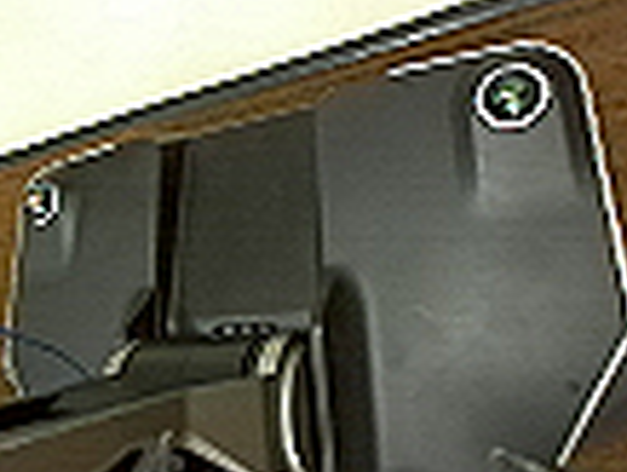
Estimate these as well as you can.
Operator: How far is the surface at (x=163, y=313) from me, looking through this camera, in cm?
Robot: roughly 55.9 centimetres
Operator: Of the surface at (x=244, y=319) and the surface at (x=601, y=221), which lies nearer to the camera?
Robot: the surface at (x=601, y=221)
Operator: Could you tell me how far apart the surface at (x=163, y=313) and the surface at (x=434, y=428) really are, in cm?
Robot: roughly 30.1 centimetres
